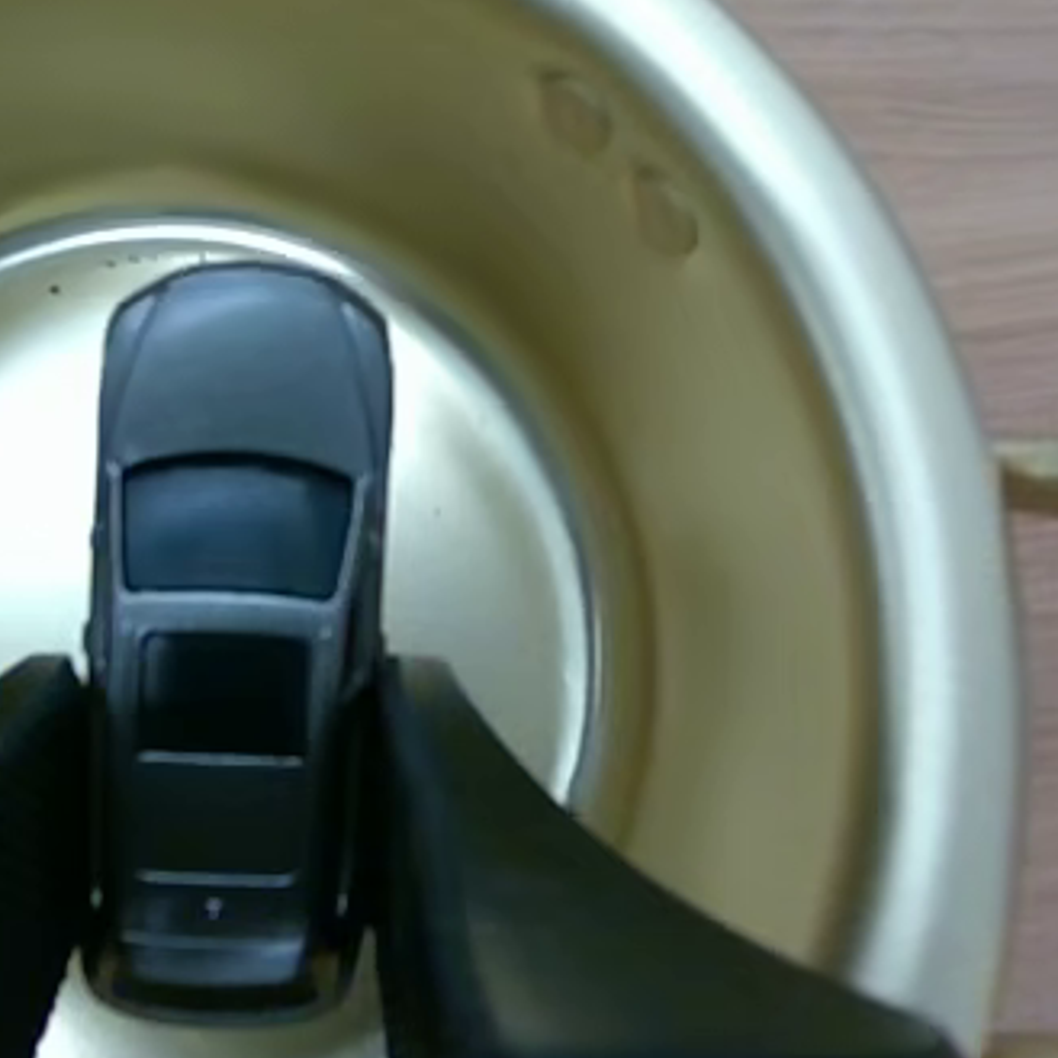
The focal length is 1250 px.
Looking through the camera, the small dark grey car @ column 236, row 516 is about 10 centimetres away.
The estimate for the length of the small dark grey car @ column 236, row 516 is 7 centimetres.
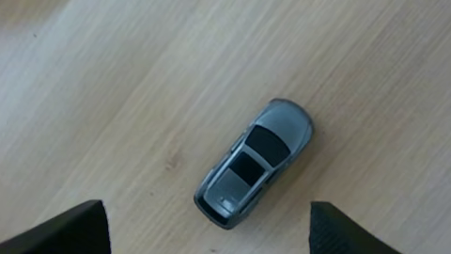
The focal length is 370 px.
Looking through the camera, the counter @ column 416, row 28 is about 17 centimetres away.
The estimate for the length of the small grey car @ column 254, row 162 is 7 centimetres.
